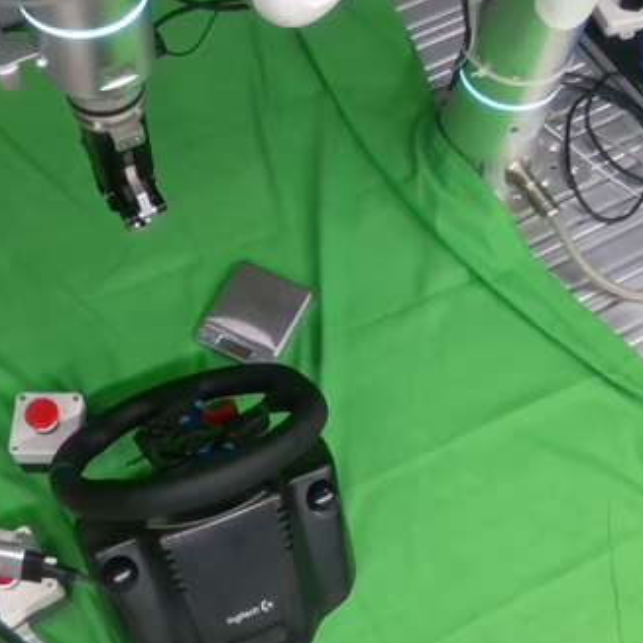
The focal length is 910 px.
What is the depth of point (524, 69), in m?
1.019
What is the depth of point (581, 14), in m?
0.962
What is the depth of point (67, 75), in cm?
71.9
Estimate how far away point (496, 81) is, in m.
1.046
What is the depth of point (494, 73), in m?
1.039
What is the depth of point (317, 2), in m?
0.645
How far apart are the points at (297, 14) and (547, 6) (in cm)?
40.2
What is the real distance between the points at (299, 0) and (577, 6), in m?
0.440
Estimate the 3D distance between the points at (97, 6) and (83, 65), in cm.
6.0
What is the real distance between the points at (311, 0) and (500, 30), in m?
0.426
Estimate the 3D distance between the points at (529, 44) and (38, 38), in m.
0.547
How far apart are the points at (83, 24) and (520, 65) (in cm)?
54.4
